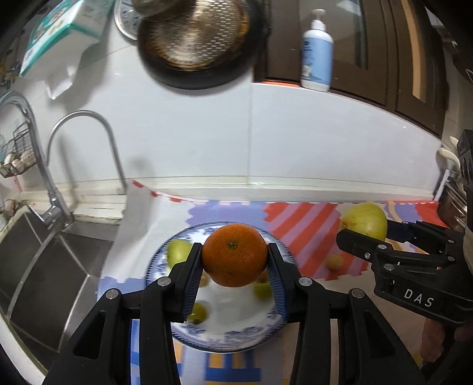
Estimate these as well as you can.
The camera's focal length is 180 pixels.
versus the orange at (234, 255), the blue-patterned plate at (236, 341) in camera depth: farther
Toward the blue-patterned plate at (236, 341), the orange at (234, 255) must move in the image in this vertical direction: down.
